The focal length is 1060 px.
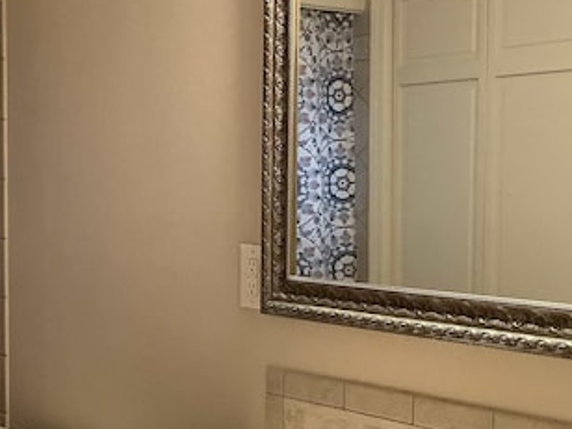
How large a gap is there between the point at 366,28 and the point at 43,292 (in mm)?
1160

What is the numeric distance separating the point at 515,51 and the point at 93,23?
113 centimetres

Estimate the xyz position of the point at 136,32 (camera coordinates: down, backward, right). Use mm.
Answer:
(-397, -2319, -326)

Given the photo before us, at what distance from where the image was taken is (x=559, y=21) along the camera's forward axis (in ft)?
5.21

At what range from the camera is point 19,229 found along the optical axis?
268cm

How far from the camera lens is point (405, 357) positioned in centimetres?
180

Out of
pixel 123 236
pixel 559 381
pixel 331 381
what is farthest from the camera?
pixel 123 236

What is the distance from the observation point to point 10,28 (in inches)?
106

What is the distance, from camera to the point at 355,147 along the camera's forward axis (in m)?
1.88

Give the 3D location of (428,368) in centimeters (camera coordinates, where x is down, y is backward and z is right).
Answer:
(25, -177, 23)

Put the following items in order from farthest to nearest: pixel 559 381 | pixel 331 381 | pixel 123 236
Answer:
pixel 123 236
pixel 331 381
pixel 559 381

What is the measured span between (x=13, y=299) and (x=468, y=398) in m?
1.40

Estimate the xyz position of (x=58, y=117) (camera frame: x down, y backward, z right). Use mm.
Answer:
(-235, -2545, -550)

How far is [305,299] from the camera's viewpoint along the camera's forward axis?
194cm

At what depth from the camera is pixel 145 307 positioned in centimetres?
230

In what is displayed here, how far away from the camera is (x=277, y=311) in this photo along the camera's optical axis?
6.51ft

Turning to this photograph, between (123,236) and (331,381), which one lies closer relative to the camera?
(331,381)

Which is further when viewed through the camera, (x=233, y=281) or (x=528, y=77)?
(x=233, y=281)

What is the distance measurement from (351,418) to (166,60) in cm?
87

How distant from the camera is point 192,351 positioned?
2.20 meters

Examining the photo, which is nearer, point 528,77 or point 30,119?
point 528,77

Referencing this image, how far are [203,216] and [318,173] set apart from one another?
338 millimetres

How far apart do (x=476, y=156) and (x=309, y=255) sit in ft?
1.27
